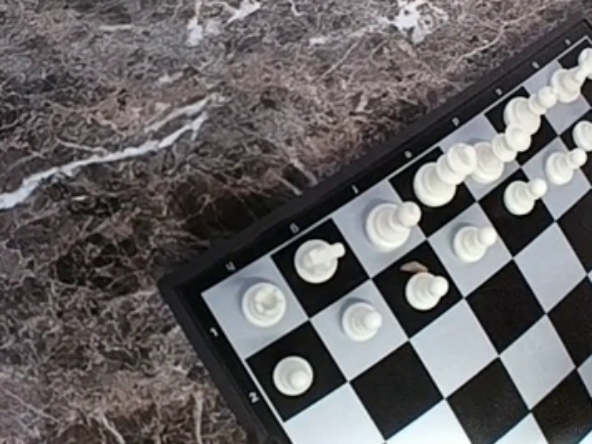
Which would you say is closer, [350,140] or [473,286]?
[473,286]

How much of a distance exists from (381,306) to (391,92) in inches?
4.31

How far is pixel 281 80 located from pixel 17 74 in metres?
0.136

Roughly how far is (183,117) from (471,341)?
169mm

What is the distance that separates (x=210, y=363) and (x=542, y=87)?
21.3 centimetres

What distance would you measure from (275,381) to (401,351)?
5.6 cm

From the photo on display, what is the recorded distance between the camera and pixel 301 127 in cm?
27.3

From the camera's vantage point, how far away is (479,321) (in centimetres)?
24.7

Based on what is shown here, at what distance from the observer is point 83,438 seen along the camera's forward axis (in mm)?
230

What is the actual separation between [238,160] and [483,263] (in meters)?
0.123

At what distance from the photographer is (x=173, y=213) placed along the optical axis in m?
0.256

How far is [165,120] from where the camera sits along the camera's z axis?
0.867 feet

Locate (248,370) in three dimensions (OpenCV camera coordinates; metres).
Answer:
(-0.018, 0.061, 0.230)

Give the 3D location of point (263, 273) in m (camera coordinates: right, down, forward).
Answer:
(-0.013, 0.021, 0.239)

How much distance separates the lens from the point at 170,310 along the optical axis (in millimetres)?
233

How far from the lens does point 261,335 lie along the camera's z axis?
23.4cm

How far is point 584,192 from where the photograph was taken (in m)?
0.269

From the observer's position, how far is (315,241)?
0.784ft

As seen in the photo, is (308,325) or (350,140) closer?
(308,325)

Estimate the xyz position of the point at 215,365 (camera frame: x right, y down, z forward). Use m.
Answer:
(-0.032, 0.059, 0.230)

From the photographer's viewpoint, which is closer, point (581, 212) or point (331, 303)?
point (331, 303)
